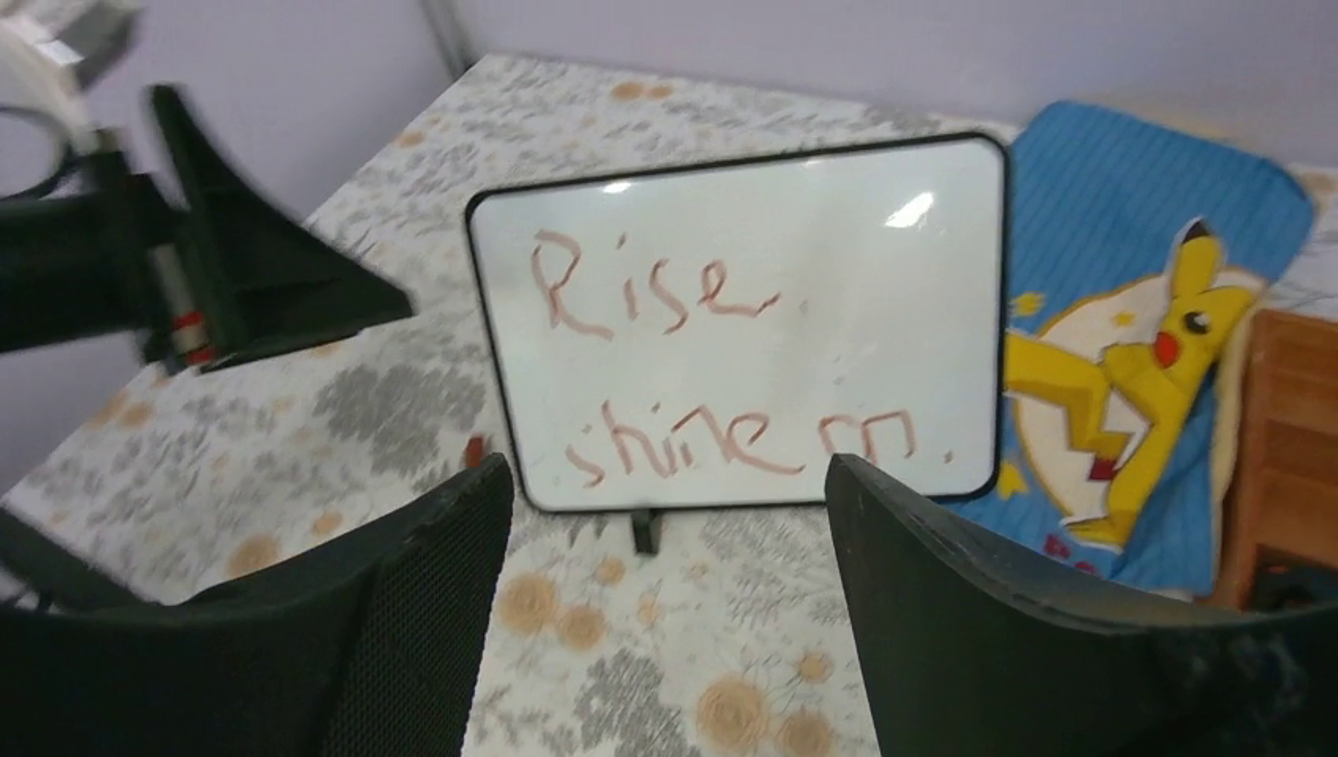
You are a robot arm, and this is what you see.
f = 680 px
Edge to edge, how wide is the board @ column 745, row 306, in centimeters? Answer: 20.4 cm
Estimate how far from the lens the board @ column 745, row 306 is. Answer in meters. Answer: 0.386 m
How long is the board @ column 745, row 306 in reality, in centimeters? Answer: 29.2 cm
